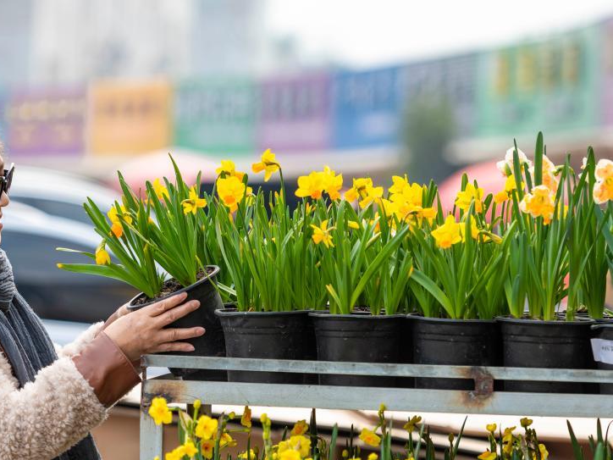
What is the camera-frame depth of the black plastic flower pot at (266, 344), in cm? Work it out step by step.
Edge pixels: (225, 346), (315, 346)
Real span across the line of sight ≈ 14.0 cm
Apparent span = 315 − 225 = 90 px
Focal length ≈ 3570 px
Distance from the camera = focal length × real span ÷ apparent span = 3570 × 14.0 ÷ 90 = 555.3 cm
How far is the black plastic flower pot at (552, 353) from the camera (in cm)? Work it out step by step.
Edge pixels: (502, 354), (592, 354)
Real span across the line of sight ≈ 13.7 cm
Apparent span = 592 − 502 = 90 px
Distance from the camera = focal length × real span ÷ apparent span = 3570 × 13.7 ÷ 90 = 543.4 cm
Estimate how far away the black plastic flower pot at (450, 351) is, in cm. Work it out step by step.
Edge pixels: (413, 352), (500, 352)
Real span across the line of sight ≈ 13.4 cm
Apparent span = 500 − 413 = 87 px
Distance from the camera = focal length × real span ÷ apparent span = 3570 × 13.4 ÷ 87 = 549.9 cm
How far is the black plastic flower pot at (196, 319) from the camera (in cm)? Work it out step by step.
Edge pixels: (207, 265), (207, 381)
Real span across the line of sight ≈ 18.1 cm
Apparent span = 381 − 265 = 116 px
Distance from the camera = focal length × real span ÷ apparent span = 3570 × 18.1 ÷ 116 = 557.0 cm
